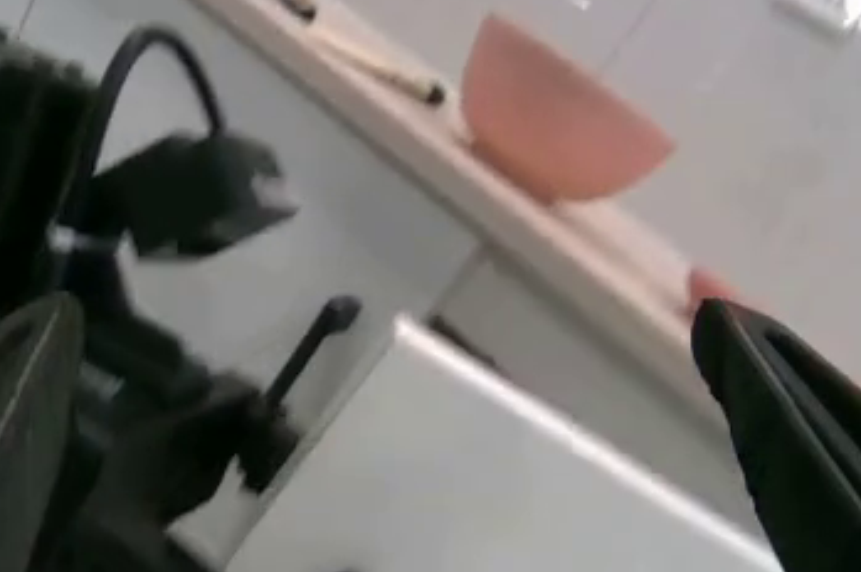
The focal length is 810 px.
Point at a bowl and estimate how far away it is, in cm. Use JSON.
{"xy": [563, 112], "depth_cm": 45.9}
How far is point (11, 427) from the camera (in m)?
0.096
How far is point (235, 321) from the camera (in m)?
0.518
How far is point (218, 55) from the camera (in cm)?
50.9
